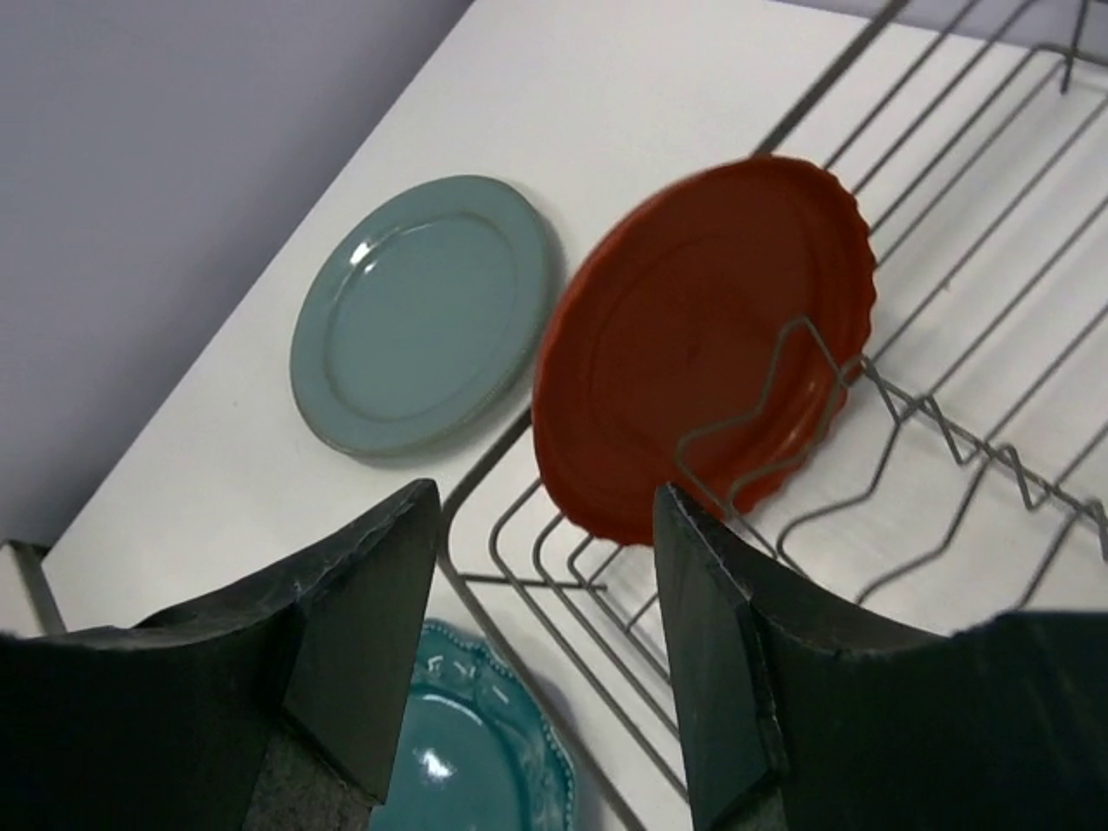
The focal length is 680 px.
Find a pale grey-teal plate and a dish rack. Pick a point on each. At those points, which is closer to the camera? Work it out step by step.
Pale grey-teal plate: at (425, 310), depth ~ 48.7 cm
Dish rack: at (944, 509), depth ~ 30.3 cm
Comparison: 30.3 < 48.7
Closer to the camera: dish rack
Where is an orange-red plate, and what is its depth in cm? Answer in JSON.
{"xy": [660, 341], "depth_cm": 27.8}
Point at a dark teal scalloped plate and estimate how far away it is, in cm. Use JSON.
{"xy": [482, 766], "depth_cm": 34.8}
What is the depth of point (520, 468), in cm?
41.2
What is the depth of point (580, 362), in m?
0.262
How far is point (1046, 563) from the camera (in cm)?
27.8
